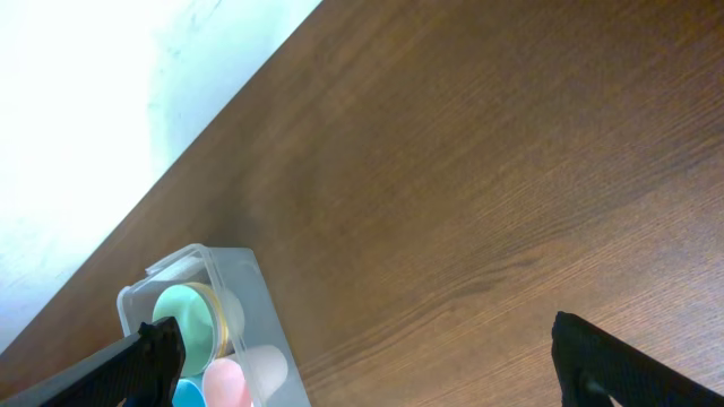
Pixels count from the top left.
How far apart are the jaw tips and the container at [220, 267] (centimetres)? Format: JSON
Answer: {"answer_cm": 39.5}
